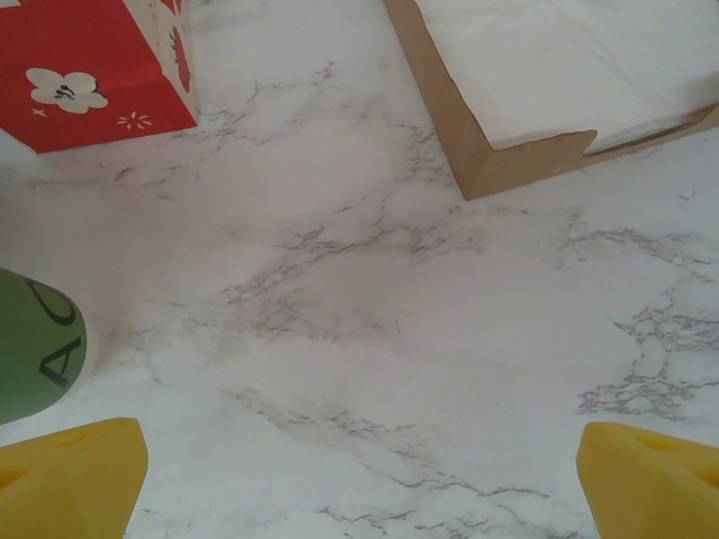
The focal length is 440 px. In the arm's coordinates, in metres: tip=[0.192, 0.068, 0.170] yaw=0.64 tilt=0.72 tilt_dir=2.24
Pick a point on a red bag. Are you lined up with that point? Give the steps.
Red bag: at (96, 70)
Spot straight below the gripper: (369, 419)
Error right in the image ≈ -0.142 m
Error up in the image ≈ 0.174 m
Image right, in the arm's axes = (cos(yaw), sin(yaw)) = (cos(0.64), sin(0.64)) = (0.802, 0.597)
Image up, in the arm's axes = (-sin(yaw), cos(yaw)) = (-0.597, 0.802)
Move = error right * image right + error up * image up = -0.142 * (0.802, 0.597) + 0.174 * (-0.597, 0.802) = (-0.218, 0.055) m
Goal = tip + move = (0.192, 0.068) + (-0.218, 0.055) = (-0.026, 0.123) m
Distance to move = sqrt((-0.218)^2 + 0.055^2) = 0.225 m
Lined up (within 0.02 m)? 0.225 >= 0.02, so no
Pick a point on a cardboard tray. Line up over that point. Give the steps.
Cardboard tray: at (485, 171)
Spot straight below the gripper: (369, 419)
Error right in the image ≈ 0.064 m
Error up in the image ≈ 0.132 m
Image right, in the arm's axes = (cos(yaw), sin(yaw)) = (cos(0.64), sin(0.64)) = (0.802, 0.597)
Image up, in the arm's axes = (-sin(yaw), cos(yaw)) = (-0.597, 0.802)
Move = error right * image right + error up * image up = 0.064 * (0.802, 0.597) + 0.132 * (-0.597, 0.802) = (-0.027, 0.144) m
Goal = tip + move = (0.192, 0.068) + (-0.027, 0.144) = (0.165, 0.212) m
Distance to move = sqrt((-0.027)^2 + 0.144^2) = 0.147 m
Lined up before moving (within 0.02 m)? 0.147 >= 0.02, so no
